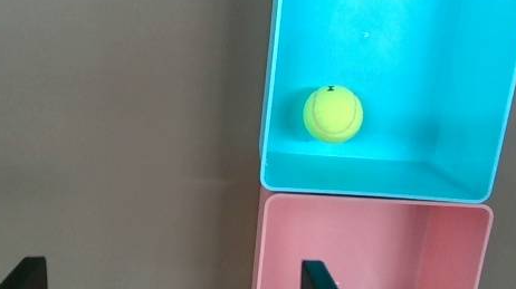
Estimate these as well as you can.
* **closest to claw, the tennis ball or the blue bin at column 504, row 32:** tennis ball
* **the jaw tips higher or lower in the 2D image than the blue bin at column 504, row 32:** lower
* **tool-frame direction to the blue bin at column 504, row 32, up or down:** up
